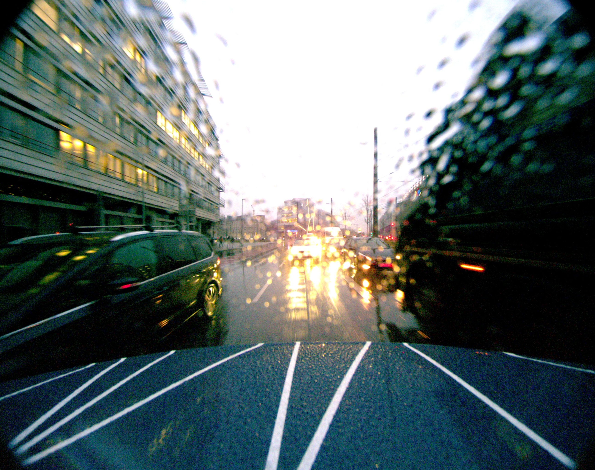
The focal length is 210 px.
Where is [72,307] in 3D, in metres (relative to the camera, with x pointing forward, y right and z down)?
(1.88, -2.04, 0.63)

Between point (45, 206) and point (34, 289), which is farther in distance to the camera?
point (45, 206)

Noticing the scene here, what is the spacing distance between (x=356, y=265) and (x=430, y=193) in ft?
19.7

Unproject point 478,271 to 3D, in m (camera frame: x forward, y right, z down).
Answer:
(2.04, 1.76, 0.33)

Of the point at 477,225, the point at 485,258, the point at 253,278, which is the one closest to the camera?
the point at 485,258

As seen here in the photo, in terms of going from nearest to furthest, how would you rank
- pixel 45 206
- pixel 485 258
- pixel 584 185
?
pixel 584 185, pixel 485 258, pixel 45 206

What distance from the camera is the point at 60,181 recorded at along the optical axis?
11.1m

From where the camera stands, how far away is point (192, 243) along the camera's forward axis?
4131 mm

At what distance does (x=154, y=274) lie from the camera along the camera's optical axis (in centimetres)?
277

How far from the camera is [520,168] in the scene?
195 centimetres

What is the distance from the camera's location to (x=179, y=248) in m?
3.53

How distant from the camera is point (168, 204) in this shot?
21681 mm

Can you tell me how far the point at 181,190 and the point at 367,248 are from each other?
2352cm

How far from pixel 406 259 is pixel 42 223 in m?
17.7

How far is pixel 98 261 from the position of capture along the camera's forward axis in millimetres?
2227

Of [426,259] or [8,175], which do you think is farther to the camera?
[8,175]

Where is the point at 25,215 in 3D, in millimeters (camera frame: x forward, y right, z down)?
(10778, -14111, -1130)

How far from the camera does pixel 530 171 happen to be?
6.12ft

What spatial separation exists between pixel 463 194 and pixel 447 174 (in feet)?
1.42

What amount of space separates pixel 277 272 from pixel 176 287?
7063 millimetres

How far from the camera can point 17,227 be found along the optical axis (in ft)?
34.0

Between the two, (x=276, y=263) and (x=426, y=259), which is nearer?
(x=426, y=259)

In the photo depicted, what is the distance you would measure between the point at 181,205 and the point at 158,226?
5197 millimetres
